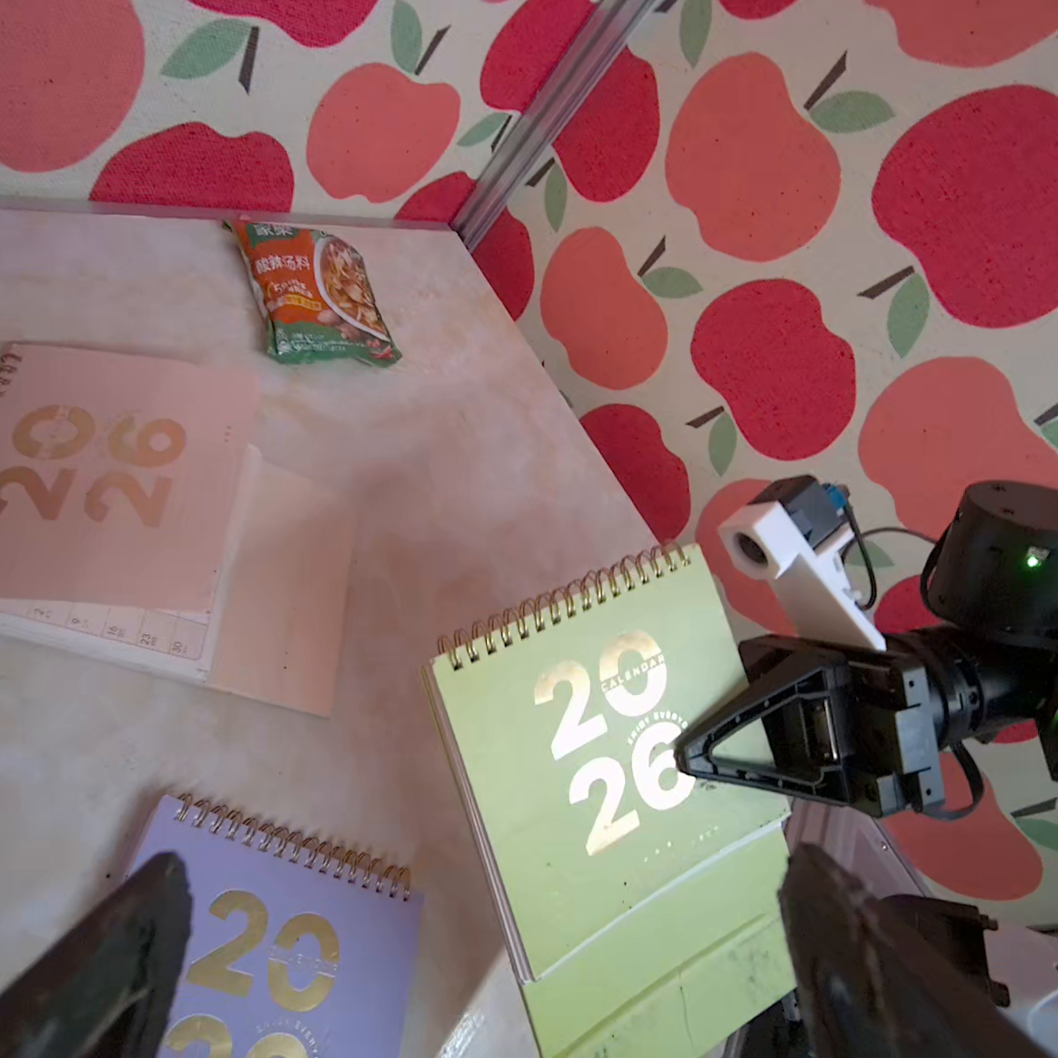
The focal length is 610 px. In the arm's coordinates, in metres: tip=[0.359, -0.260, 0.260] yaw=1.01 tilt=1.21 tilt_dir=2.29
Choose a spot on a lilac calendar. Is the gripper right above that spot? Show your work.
Lilac calendar: at (289, 1006)
Spot straight below the gripper: (111, 966)
Error right in the image ≈ 0.081 m
Error up in the image ≈ -0.012 m
Image right, in the arm's axes = (cos(yaw), sin(yaw)) = (cos(1.01), sin(1.01)) = (0.532, 0.847)
Image up, in the arm's axes = (-sin(yaw), cos(yaw)) = (-0.847, 0.532)
Move = error right · image right + error up · image up = 0.081 · (0.532, 0.847) + (-0.012) · (-0.847, 0.532) = (0.053, 0.062) m
New position = tip + move = (0.359, -0.260) + (0.053, 0.062) = (0.412, -0.198) m
Length of the move = √(0.053² + 0.062²) = 0.082 m
Lined up (within 0.02 m)? 0.082 ≥ 0.02, so no
